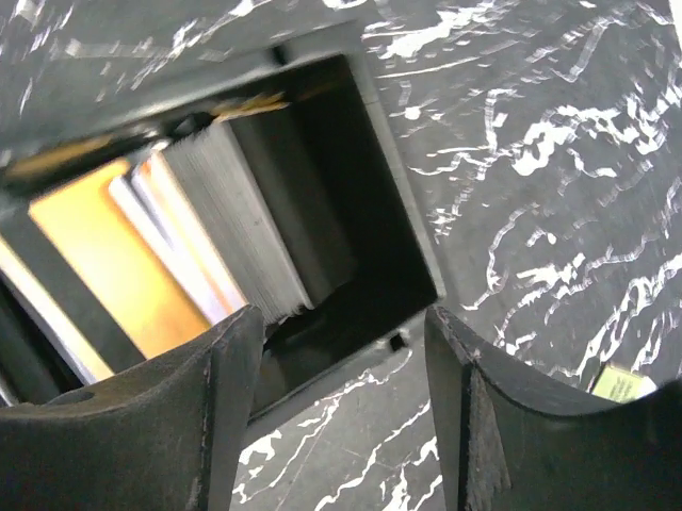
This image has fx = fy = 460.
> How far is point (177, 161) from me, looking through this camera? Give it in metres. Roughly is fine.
About 0.18 metres
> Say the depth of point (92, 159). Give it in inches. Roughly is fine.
About 7 inches
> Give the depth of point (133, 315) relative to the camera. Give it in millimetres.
About 185 millimetres
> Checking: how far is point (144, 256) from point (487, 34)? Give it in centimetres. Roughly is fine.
About 24 centimetres
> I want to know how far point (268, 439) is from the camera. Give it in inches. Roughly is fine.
About 10 inches
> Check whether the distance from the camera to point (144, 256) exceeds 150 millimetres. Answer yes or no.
Yes
